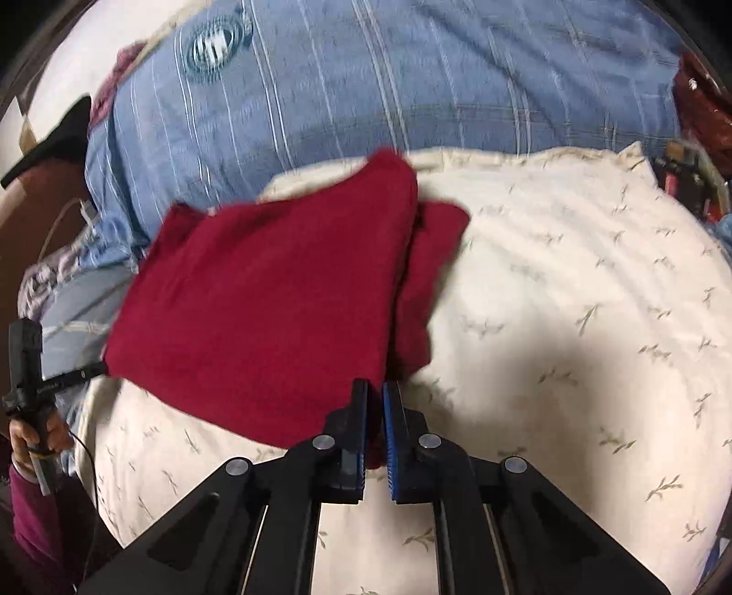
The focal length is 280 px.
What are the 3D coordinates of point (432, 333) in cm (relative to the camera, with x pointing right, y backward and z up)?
(3.8, -16.9, -1.3)

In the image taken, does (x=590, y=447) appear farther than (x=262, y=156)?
No

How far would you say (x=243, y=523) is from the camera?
0.05 meters

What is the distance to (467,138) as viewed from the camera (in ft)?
0.94

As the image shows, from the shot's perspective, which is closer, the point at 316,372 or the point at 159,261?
the point at 316,372

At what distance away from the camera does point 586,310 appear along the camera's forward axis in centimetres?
14.2

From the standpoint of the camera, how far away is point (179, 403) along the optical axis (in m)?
0.18

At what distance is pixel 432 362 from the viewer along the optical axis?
0.519 feet

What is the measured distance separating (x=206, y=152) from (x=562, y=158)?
520 mm

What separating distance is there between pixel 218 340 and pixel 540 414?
209mm

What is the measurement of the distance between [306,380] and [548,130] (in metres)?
0.38

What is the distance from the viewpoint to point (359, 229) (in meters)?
0.20

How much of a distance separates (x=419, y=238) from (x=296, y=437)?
15.3 cm

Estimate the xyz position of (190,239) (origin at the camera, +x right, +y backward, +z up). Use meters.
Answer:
(-0.210, -0.270, 0.085)

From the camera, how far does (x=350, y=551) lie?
0.355ft

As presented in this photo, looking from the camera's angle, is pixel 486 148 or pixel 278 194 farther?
pixel 278 194

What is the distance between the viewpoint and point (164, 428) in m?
0.18

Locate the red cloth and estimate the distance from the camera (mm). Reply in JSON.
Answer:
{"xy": [275, 307], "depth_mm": 182}
